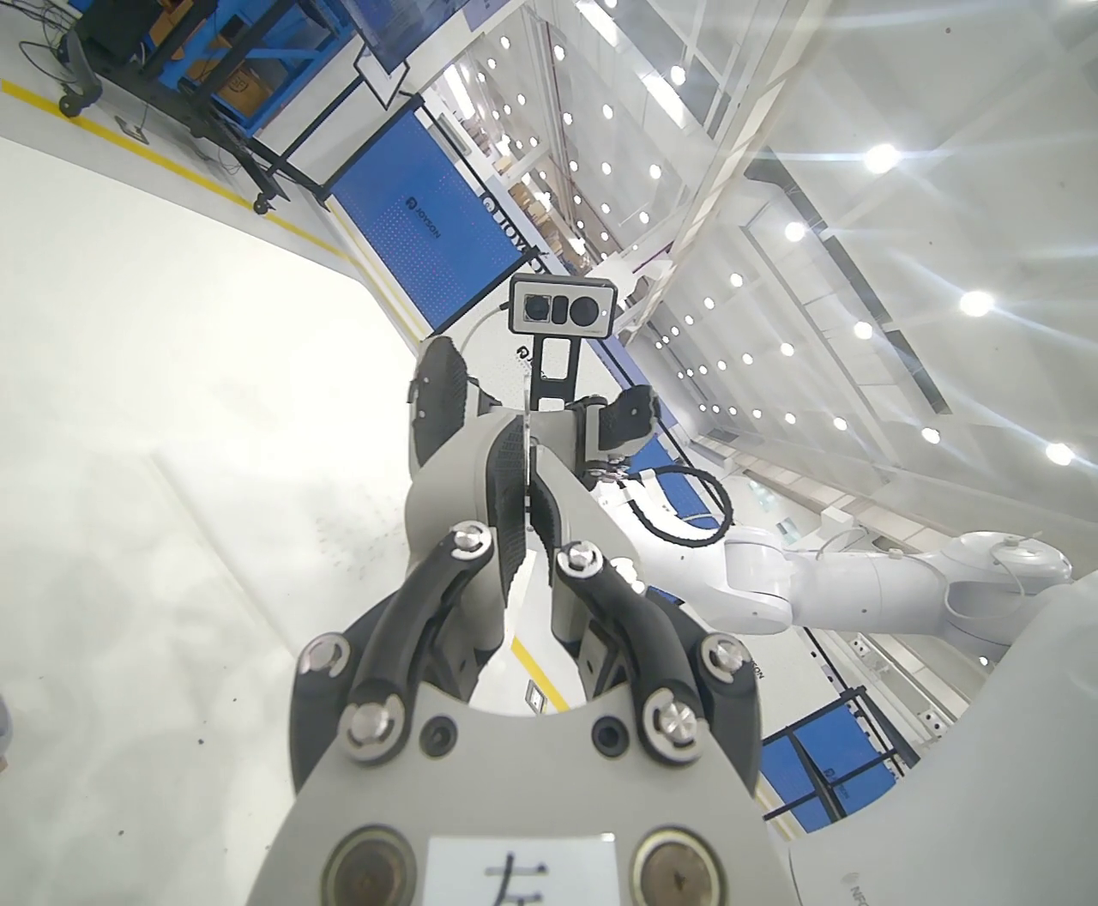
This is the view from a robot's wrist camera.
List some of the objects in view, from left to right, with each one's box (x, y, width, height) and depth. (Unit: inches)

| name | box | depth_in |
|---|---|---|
| brown cardboard box | [150, 0, 122, 117] | 88.1 |
| blue metal rack | [160, 0, 195, 138] | 85.2 |
| blue perforated panel | [334, 112, 186, 216] | 129.3 |
| blue perforated panel | [762, 707, 133, 124] | 96.2 |

